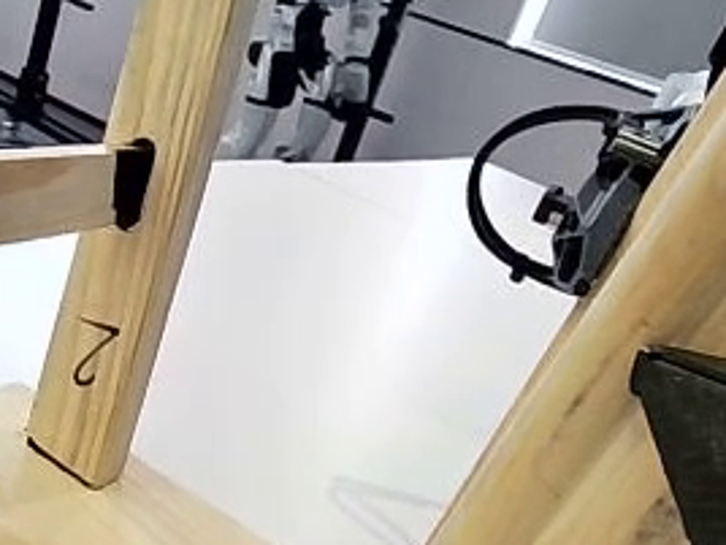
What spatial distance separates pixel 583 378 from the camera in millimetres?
112

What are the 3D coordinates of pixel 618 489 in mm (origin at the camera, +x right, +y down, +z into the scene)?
(33, 29, 112)

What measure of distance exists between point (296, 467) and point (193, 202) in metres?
0.160

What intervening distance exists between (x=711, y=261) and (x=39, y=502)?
239mm

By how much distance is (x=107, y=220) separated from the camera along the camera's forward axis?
0.258 meters

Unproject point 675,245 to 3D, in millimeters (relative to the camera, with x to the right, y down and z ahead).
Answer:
(38, -3, 107)

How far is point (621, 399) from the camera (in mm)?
110

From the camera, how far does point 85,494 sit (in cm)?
28.5

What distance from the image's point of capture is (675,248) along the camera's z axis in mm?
107

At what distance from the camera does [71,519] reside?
26.9 centimetres

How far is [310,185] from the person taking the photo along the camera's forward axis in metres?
0.862

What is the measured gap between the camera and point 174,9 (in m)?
0.250

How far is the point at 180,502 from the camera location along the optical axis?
0.302m

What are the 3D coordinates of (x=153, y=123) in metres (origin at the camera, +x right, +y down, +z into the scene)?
(-0.068, -0.048, 0.261)
